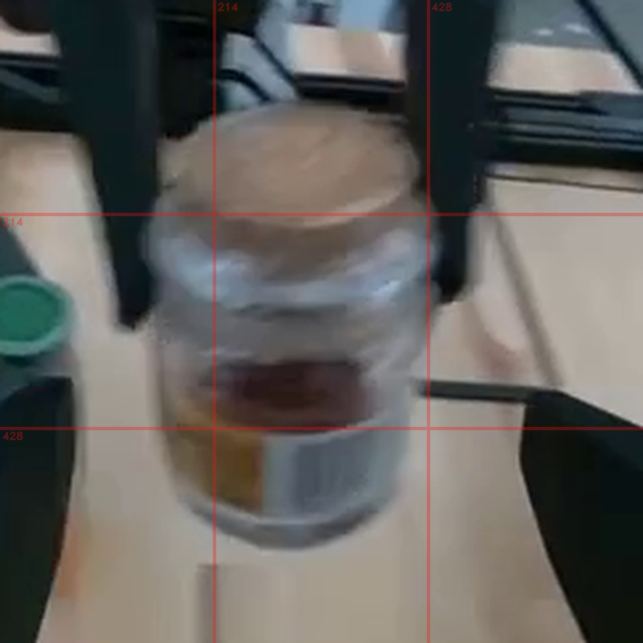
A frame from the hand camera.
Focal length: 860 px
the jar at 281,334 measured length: 0.07 m
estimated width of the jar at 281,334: 0.04 m
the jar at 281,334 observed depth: 0.11 m
